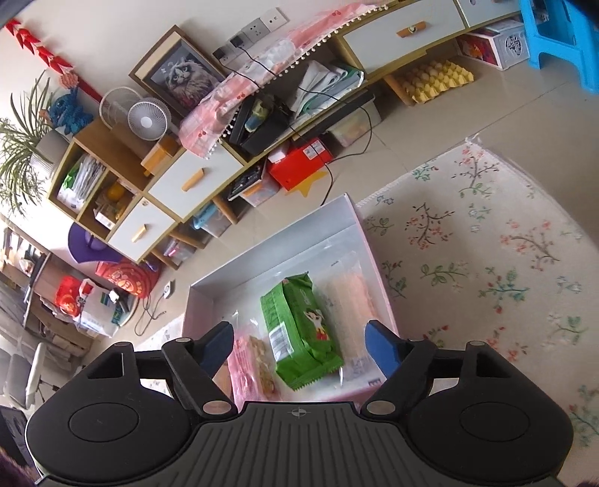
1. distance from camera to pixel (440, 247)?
Approximately 9.2 inches.
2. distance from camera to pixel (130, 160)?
Approximately 37.6 inches.
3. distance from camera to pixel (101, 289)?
Approximately 59.0 inches.
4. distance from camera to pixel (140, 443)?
Approximately 1.6 inches.
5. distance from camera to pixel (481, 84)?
Approximately 28.6 inches.
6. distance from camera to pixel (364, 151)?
Approximately 36.0 inches.
